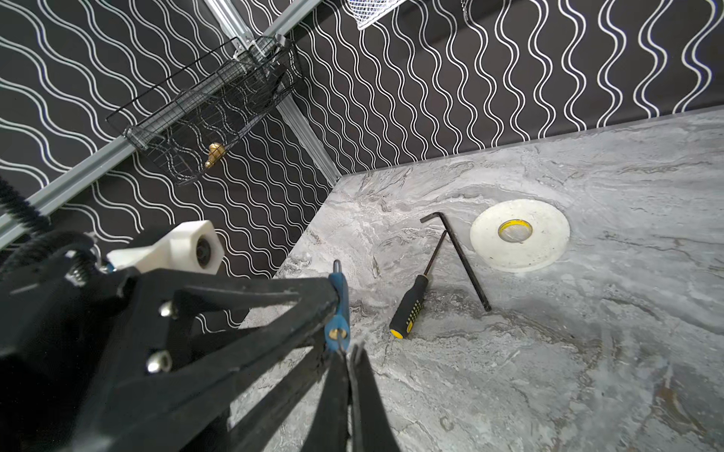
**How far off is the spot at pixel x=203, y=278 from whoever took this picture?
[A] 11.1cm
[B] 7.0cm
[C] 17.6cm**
A

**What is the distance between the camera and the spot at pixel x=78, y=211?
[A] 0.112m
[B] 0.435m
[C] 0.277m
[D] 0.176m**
B

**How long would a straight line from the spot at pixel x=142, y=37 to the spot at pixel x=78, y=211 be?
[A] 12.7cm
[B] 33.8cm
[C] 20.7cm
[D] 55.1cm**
B

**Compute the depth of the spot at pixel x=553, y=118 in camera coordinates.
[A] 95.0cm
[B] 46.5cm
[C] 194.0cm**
B

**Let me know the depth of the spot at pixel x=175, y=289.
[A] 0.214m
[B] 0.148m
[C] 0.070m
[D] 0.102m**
D

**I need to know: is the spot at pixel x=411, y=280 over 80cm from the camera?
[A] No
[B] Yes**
A

